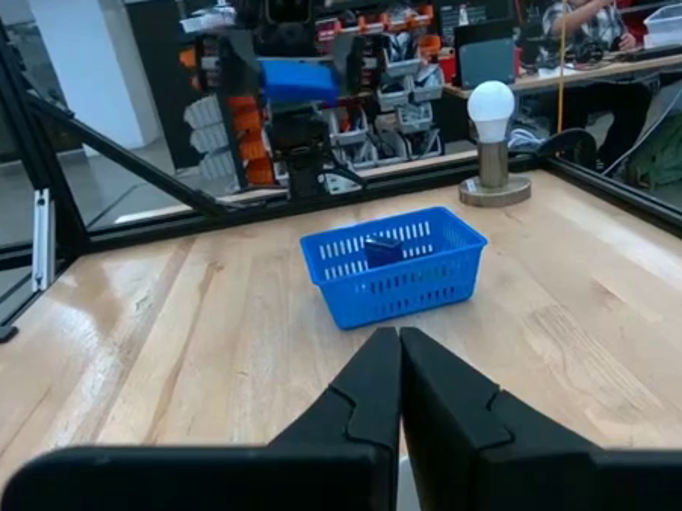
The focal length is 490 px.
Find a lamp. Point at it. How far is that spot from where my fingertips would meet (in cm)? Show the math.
Where the fingertips would meet: pixel (396, 345), depth ≈ 10.9 cm
Lamp: pixel (492, 189), depth ≈ 66.2 cm
Ahead = object depth - fingertip depth = 66.2 - 10.9 = 55.3 cm
Right of the fingertips ≈ 18.5 cm
Down from the fingertips ≈ -11.8 cm
Straight-line distance = √(ahead² + right² + down²) = √(55.3² + 18.5² + (-11.8)²) = 59.5 cm
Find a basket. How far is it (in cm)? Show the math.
Position in the image: (374, 295)
Opposite edges: (316, 284), (484, 246)
Apparent size = √((484 - 316)² + (284 - 246)²) = 172 px
True size ≈ 14.8 cm
Depth = focal length · true size / apparent size = 490 · 14.8 / 172 = 42.2 cm
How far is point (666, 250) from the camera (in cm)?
47.1
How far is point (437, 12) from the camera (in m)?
2.218
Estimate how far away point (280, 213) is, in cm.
74.2
